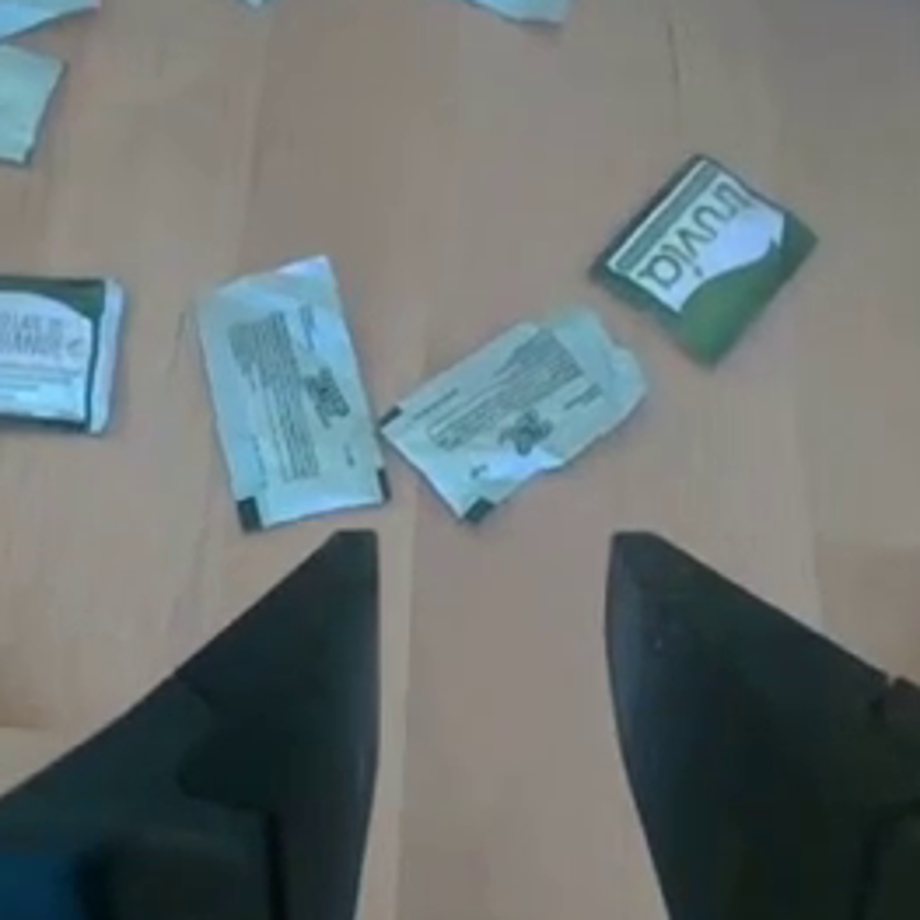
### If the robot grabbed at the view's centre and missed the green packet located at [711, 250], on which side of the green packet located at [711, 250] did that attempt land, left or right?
left

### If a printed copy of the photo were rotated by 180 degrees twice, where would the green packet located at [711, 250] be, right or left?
right

